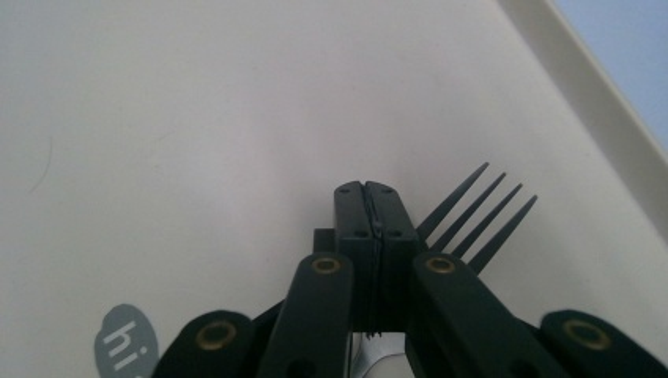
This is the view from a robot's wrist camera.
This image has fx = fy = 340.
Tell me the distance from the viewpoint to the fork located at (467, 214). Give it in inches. Estimated at 4.7 in.
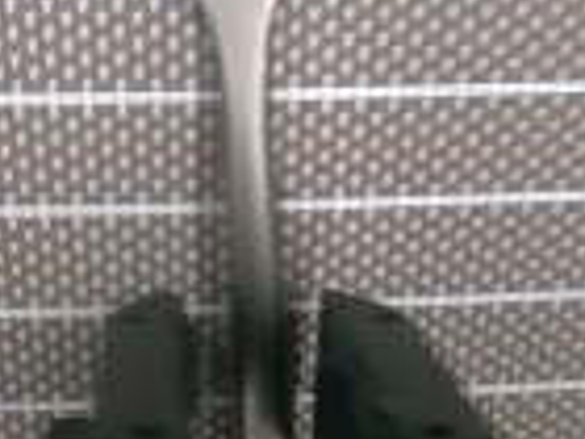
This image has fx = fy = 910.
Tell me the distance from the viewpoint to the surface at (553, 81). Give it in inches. Estimated at 4.3 in.
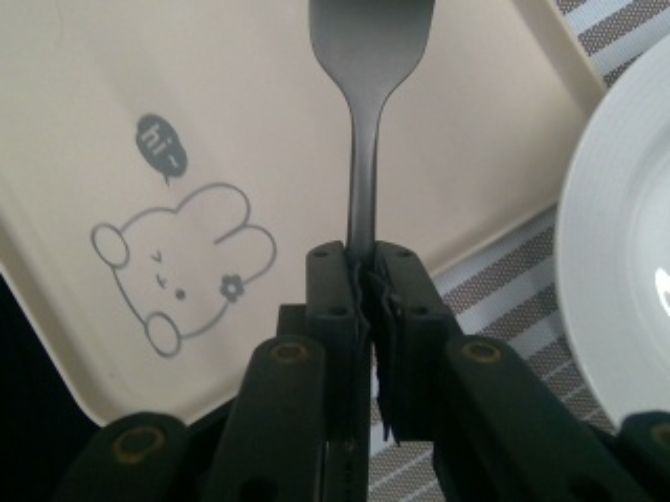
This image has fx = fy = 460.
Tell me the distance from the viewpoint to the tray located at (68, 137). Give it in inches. Estimated at 8.0 in.
